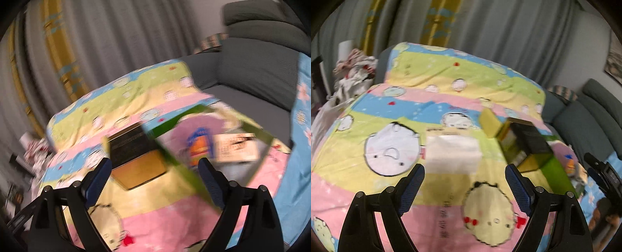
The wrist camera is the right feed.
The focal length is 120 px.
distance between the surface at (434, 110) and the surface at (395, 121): 5.7 in.
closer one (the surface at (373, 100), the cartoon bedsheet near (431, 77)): The surface at (373, 100).
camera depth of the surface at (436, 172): 9.2 in.
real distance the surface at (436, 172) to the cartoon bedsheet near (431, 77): 17.9 in.
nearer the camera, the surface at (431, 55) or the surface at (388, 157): The surface at (388, 157).
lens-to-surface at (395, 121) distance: 11.7 in.
